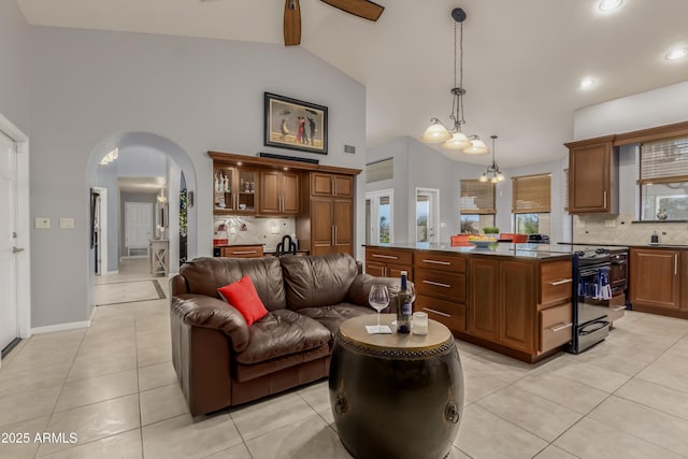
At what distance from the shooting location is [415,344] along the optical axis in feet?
5.19

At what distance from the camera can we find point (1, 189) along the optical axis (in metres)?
3.15

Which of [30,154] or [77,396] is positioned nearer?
[77,396]

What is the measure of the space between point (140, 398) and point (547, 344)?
10.4 feet

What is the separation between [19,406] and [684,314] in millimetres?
6813

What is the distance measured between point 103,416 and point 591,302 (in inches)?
160

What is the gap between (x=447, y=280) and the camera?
11.1 ft

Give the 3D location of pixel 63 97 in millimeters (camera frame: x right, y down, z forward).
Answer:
(-3265, -1542, 3836)

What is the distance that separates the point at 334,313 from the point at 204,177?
302 cm

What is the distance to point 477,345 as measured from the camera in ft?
10.6

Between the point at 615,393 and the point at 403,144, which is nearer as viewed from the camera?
the point at 615,393

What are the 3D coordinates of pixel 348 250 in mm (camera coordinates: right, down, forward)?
(86, 382, 5840)

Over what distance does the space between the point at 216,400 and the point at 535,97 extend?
6.10m

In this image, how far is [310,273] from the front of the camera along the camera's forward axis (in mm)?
3082

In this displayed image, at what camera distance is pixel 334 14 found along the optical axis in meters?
4.65

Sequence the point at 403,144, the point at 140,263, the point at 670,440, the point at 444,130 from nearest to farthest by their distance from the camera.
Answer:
the point at 670,440 → the point at 444,130 → the point at 403,144 → the point at 140,263

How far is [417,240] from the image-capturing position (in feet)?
27.5

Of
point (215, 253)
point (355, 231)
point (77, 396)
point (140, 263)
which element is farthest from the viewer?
point (140, 263)

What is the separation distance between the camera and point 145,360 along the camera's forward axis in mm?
2945

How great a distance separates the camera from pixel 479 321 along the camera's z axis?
3096 mm

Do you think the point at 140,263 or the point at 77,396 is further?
the point at 140,263

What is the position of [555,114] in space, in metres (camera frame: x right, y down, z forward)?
(3.73, -2.03, 5.80)

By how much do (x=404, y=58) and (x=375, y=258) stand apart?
10.5 feet
